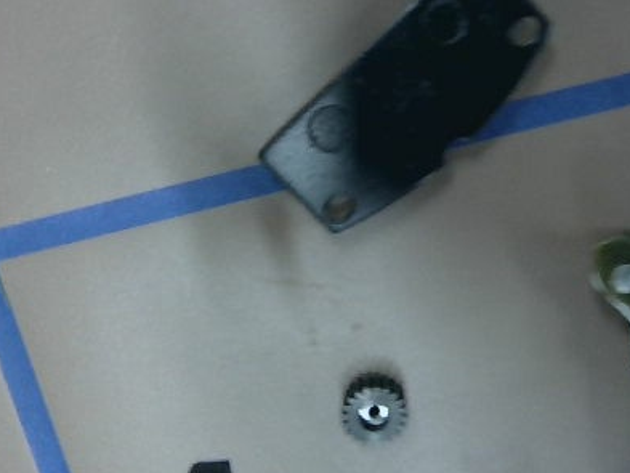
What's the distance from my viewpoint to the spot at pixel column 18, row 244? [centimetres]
Around 22.9 cm.

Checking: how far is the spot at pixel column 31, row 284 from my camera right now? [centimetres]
Around 23.2 cm.

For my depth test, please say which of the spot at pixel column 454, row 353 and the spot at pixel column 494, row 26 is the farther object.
The spot at pixel column 454, row 353.

